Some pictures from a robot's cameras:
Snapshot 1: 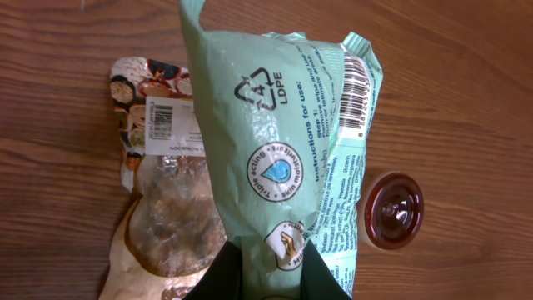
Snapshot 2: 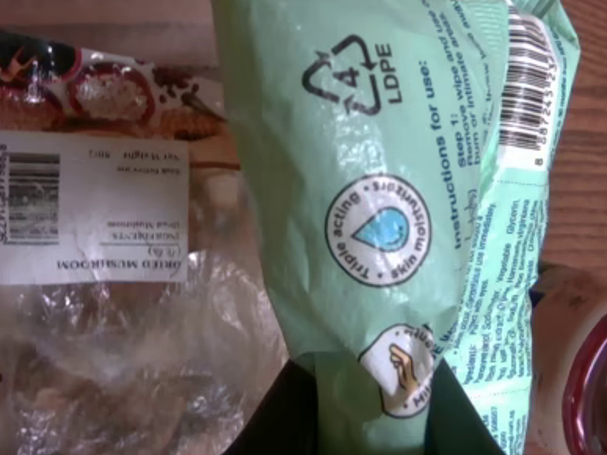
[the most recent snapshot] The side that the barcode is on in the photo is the left.
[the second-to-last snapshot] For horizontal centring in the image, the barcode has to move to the left.
